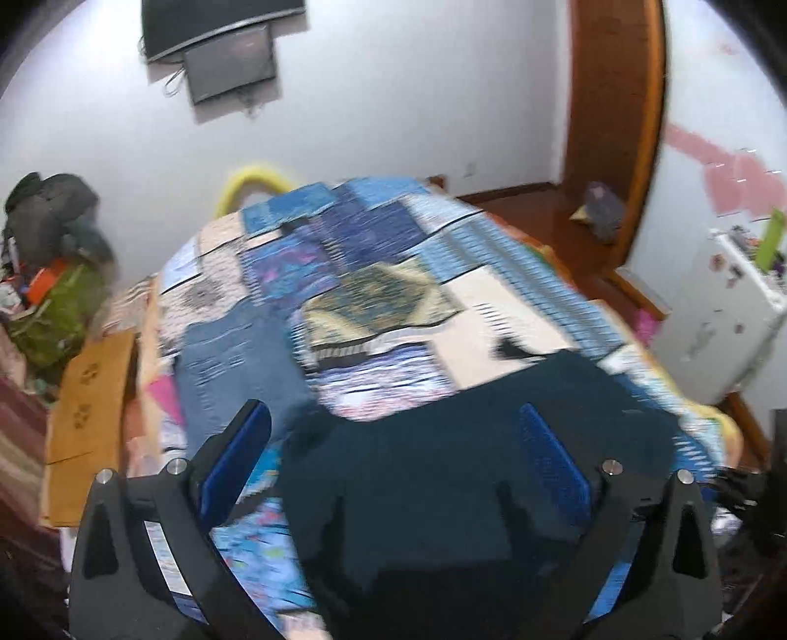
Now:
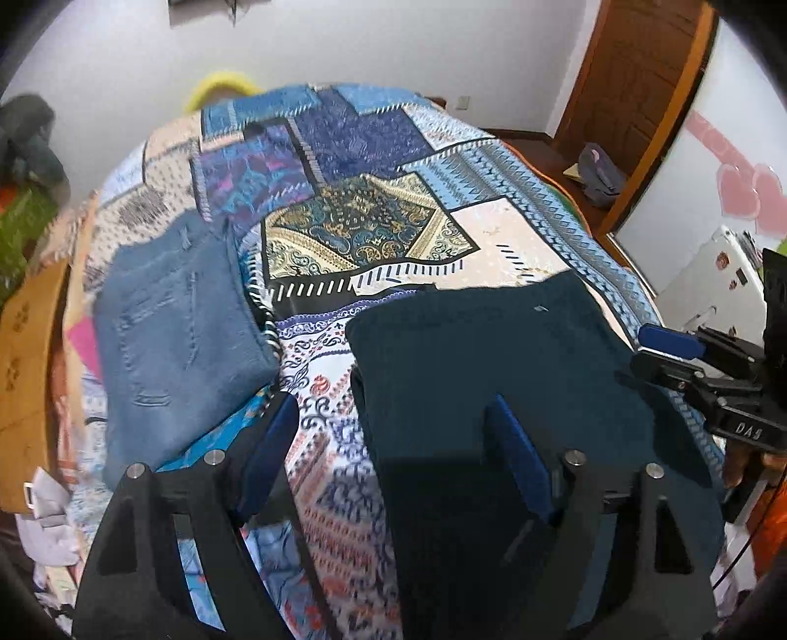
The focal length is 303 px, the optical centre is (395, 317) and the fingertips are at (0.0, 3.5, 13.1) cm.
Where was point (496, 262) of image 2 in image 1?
[476, 317]
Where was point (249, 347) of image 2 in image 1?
[299, 390]
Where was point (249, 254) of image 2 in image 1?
[294, 331]
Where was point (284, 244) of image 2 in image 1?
[318, 322]
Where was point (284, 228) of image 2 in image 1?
[318, 310]
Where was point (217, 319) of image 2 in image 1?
[275, 374]
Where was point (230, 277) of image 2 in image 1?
[282, 347]
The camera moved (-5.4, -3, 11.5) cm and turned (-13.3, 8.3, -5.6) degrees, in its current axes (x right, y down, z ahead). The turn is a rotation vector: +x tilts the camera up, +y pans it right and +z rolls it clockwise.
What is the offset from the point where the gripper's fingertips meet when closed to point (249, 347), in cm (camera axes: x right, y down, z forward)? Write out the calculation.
Match in image 1: (299, 390)
Lens distortion: small
Corrected for the turn = (299, 390) rotated by (13.3, -8.3, 5.6) degrees = (248, 308)
Shift in y = 308 − 347 = -39 px
Pixels from centre = 308 − 317 = -9 px
Depth = (focal length × move down − pixels from centre × move ahead) ÷ shift = (303 × (-3) − (-9) × 11.5) ÷ (-39) = (-909 − (-103.5)) ÷ (-39) = -805.5 ÷ (-39) = 20.7 cm
Right of the camera ≈ -11.0 cm
Down from the camera ≈ 2.2 cm
From the fingertips = (right, down, depth) − fingertips = (-11.0, 2.2, 20.7) − (0.0, 3.5, 13.1) = (-11.0, -1.3, 7.6) cm
Between the fingers? no
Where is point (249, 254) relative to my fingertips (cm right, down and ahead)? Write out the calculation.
Match in image 1: (294, 331)
Lens distortion: too large to triangulate
Estimated depth ≈ 29.7 cm
Right of the camera ≈ -15.8 cm
Down from the camera ≈ -6.8 cm
From the fingertips = (right, down, depth) − fingertips = (-15.8, -6.8, 29.7) − (0.0, 3.5, 13.1) = (-15.8, -10.3, 16.6) cm
Between the fingers? no
